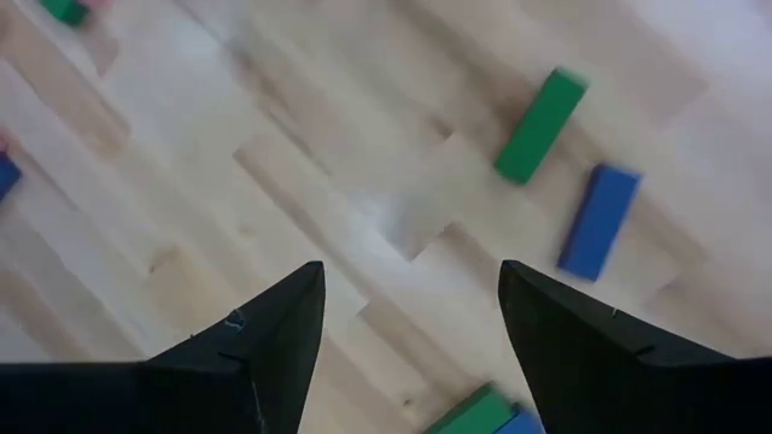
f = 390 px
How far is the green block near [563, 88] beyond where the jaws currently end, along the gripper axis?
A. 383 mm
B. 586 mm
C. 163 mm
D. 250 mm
C.
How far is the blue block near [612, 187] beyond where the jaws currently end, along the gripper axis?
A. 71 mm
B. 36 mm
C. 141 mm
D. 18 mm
C.
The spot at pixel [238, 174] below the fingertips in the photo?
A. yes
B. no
B.
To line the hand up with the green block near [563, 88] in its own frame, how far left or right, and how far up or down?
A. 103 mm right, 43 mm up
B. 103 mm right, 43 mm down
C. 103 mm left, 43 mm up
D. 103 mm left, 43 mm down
A.
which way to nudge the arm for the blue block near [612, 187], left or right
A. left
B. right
B.
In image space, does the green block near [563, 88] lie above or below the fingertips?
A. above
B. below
A.
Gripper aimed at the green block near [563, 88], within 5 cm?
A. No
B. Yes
A.
